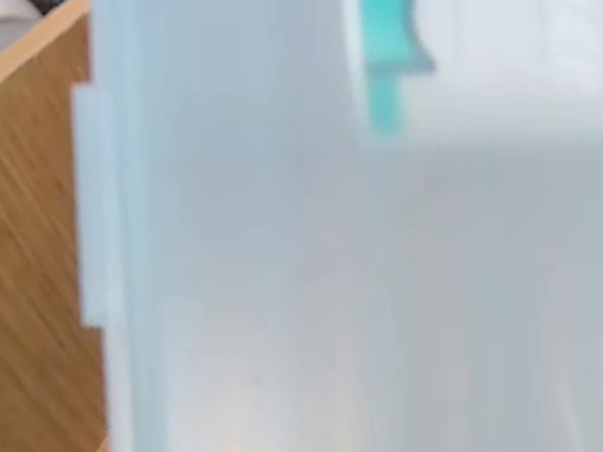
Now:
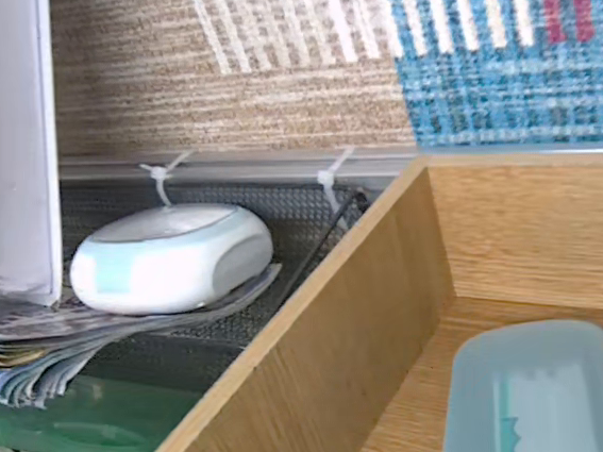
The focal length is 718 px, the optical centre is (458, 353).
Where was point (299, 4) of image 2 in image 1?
out of view
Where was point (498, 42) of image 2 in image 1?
out of view
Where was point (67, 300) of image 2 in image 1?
out of view
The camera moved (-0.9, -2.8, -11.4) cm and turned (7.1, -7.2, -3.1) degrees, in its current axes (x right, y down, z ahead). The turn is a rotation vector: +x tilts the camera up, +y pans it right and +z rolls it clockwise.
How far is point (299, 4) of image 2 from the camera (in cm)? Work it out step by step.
In image 1: out of view, so can't triangulate
Depth by eye: about 40.2 cm
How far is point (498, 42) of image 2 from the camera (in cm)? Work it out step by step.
In image 1: out of view, so can't triangulate
Depth by eye: about 37.2 cm
